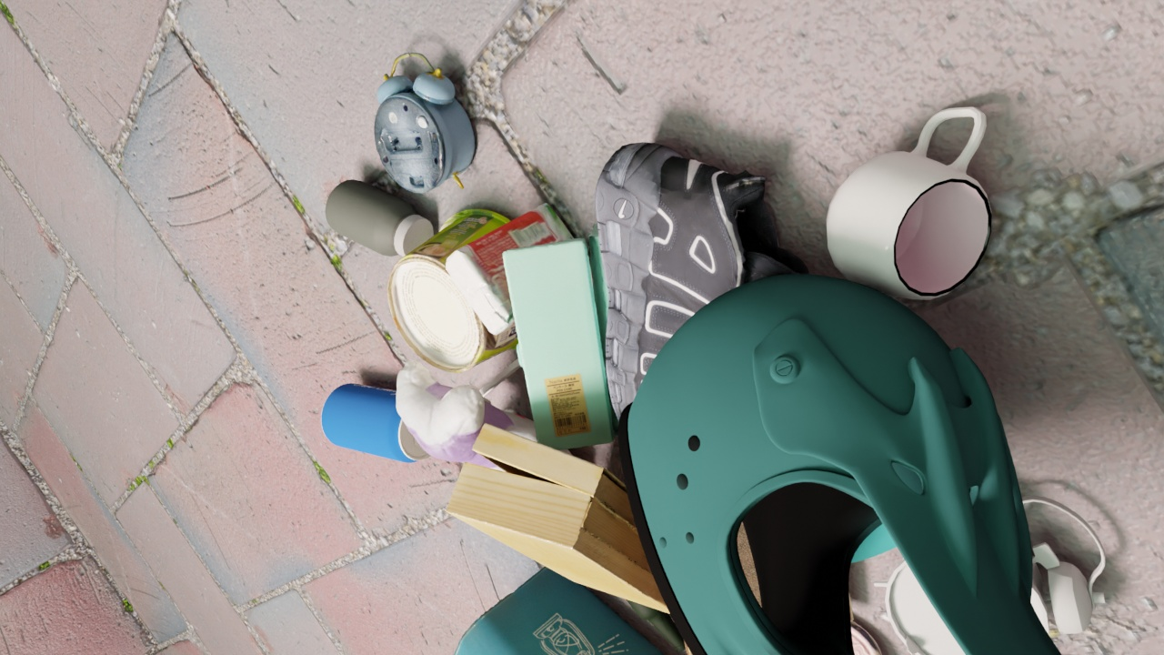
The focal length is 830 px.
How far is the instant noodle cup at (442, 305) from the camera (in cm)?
78.5
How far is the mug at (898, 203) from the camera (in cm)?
51.8
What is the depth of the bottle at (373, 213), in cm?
84.6
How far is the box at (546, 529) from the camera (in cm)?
73.7
